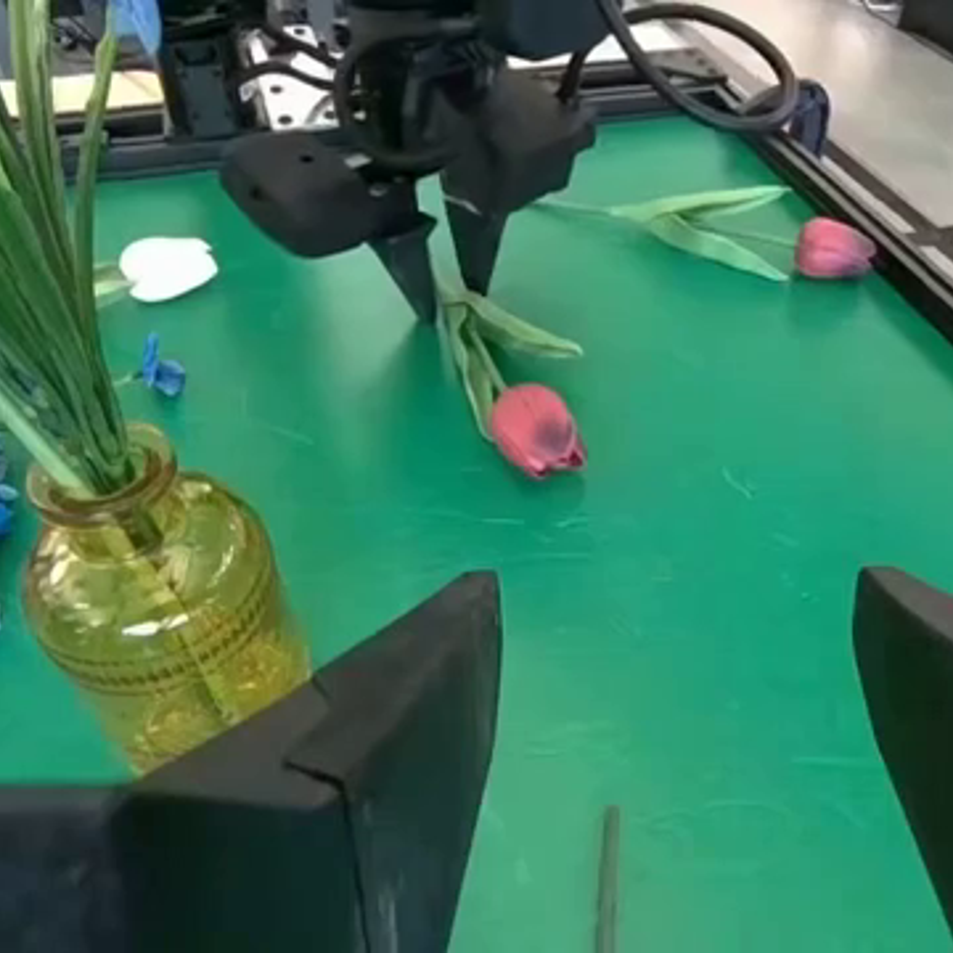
Which horizontal direction in the image must a gripper holding the pink bud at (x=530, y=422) go to deliver it to the yellow vase, right or left?
A: right
B: left
Answer:
B
If a crop box centered on the yellow vase were slid until it was centered on the pink bud, would it slide right or left?
A: right
B: left
Answer:
A
For an observer way out past the yellow vase and the pink bud, facing the camera, which would be the foreground object, the yellow vase or the pink bud?
A: the pink bud
B: the yellow vase
Answer:
A
